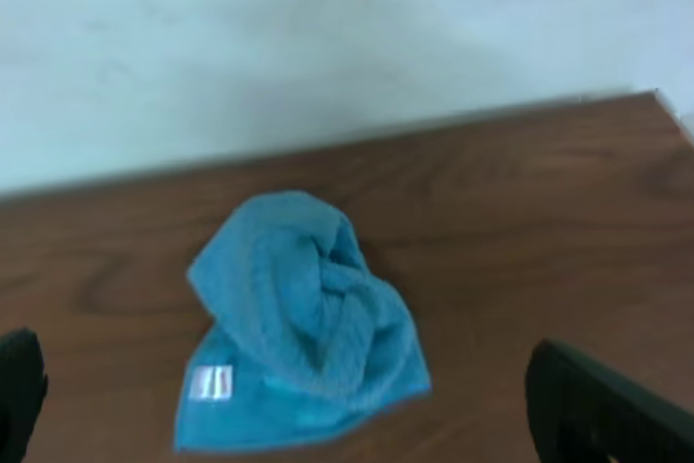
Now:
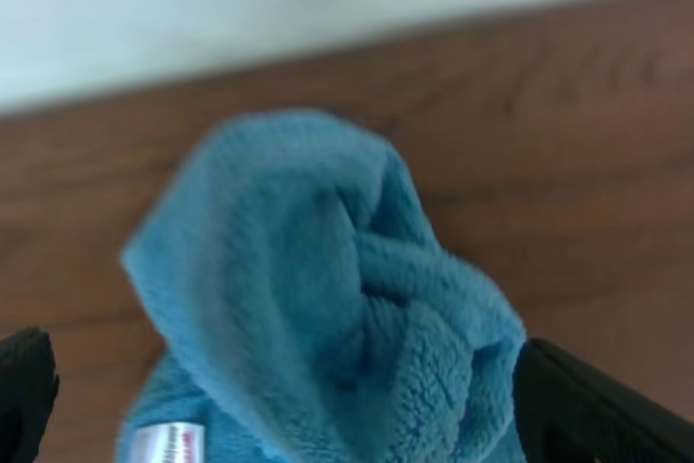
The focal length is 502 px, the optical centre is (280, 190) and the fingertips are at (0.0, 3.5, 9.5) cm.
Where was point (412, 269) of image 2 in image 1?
[348, 279]
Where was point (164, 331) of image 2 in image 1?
[214, 311]
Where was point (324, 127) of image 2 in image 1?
[305, 202]
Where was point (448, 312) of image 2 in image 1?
[366, 302]
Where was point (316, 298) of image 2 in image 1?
[297, 293]
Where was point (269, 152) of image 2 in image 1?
[274, 214]
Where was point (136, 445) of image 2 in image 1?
[195, 376]
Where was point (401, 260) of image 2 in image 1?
[343, 274]
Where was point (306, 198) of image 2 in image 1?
[293, 240]
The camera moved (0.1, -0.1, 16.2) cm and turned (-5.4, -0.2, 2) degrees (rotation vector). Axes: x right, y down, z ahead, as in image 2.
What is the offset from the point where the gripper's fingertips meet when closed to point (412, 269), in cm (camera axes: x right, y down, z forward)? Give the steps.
Same point in image 1: (348, 279)
Lens distortion: small
With the camera's turn undone = (348, 279) rotated by (5.4, 0.2, -2) degrees = (351, 228)
Disparity in x = 351 - 412 = -61 px
Pixels from centre = 351 - 280 = 71 px
Depth = (focal length * move right - pixels from centre * move ahead) / disparity = (502 * 0.1 - 71 * 16.2) / (-61) = (50.2 - 1150.2) / (-61) = -1100 / (-61) = 18.0 cm
Right of the camera = (x - centre x) * depth / focal length = (412 - 280) * 18.0 / 502 = 4.7 cm
Down from the camera = (y - centre y) * depth / focal length = (269 - 190) * 18.0 / 502 = 2.8 cm
Offset = (right, down, depth) - fingertips = (4.7, 2.8, 18.0) - (0.0, 3.5, 9.5) = (4.7, -0.7, 8.5) cm
Between the fingers? no
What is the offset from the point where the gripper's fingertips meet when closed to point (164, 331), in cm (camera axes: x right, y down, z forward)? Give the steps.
Same point in image 1: (214, 311)
Lens distortion: small
With the camera's turn undone = (214, 311) rotated by (5.4, 0.2, -2) degrees = (220, 264)
Disparity in y = 264 - 331 = -67 px
Pixels from centre = 264 - 190 = 74 px
Depth = (focal length * move down - pixels from centre * move ahead) / disparity = (502 * (-0.1) - 74 * 16.2) / (-67) = (-50.2 - 1198.8) / (-67) = -1249 / (-67) = 18.6 cm
Right of the camera = (x - centre x) * depth / focal length = (164 - 280) * 18.6 / 502 = -4.3 cm
Down from the camera = (y - centre y) * depth / focal length = (331 - 190) * 18.6 / 502 = 5.2 cm
Offset = (right, down, depth) - fingertips = (-4.3, 5.2, 18.6) - (0.0, 3.5, 9.5) = (-4.3, 1.7, 9.1) cm
Between the fingers? no
